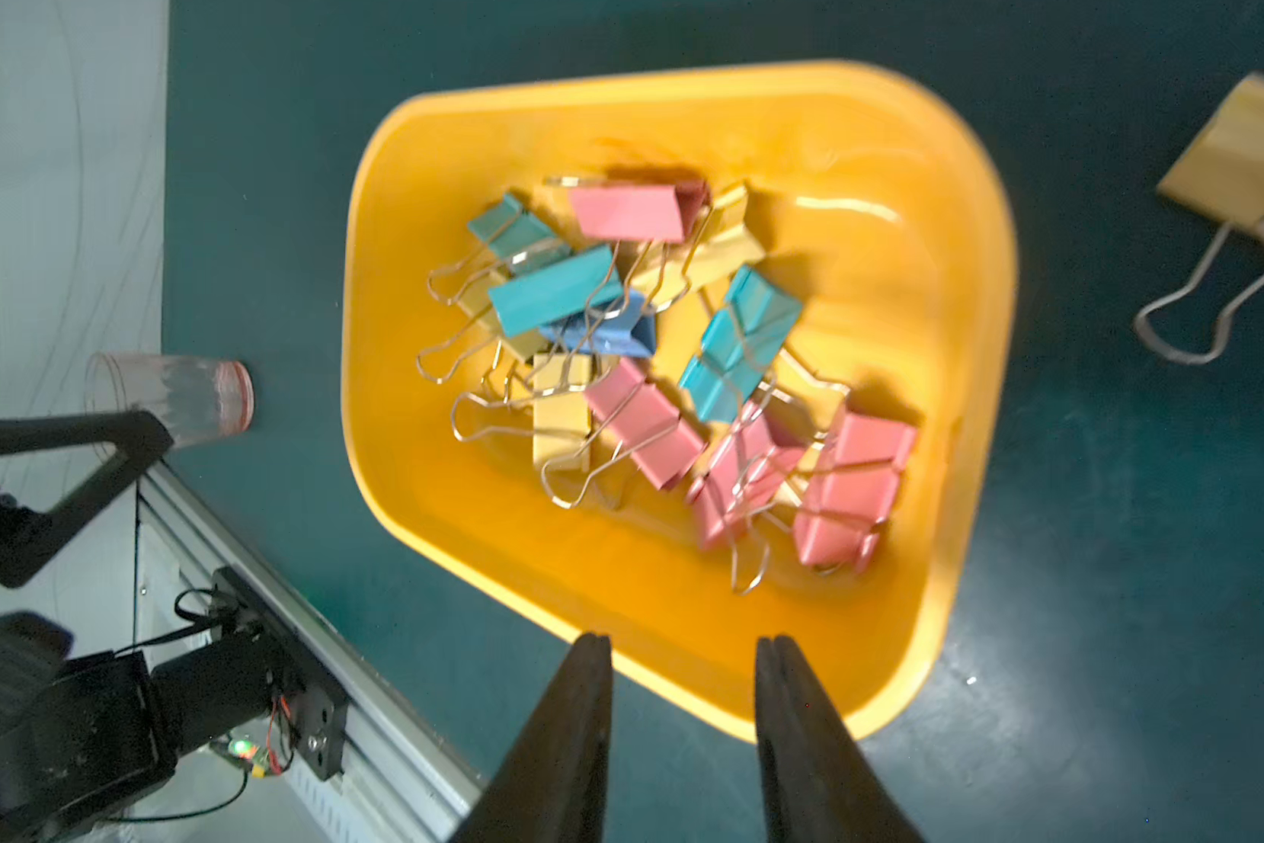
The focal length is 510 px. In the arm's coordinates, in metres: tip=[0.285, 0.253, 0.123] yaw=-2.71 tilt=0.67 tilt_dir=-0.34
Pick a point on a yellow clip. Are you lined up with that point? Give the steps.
Yellow clip: pixel (1261, 158)
Spot straight below the gripper: (808, 530)
Offset right in the image ≈ 0.110 m
Offset up in the image ≈ 0.102 m
Image right, in the arm's axes = (cos(yaw), sin(yaw)) = (cos(-2.71), sin(-2.71)) = (-0.908, -0.418)
Image up, in the arm's axes = (-sin(yaw), cos(yaw)) = (0.418, -0.908)
Move = offset right × image right + offset up × image up = 0.110 × (-0.908, -0.418) + 0.102 × (0.418, -0.908) = (-0.057, -0.139) m
Goal = tip + move = (0.285, 0.253) + (-0.057, -0.139) = (0.228, 0.114) m
Length of the move = √((-0.057)² + (-0.139)²) = 0.150 m
Lined up (within 0.02 m)? 0.150 ≥ 0.02, so no
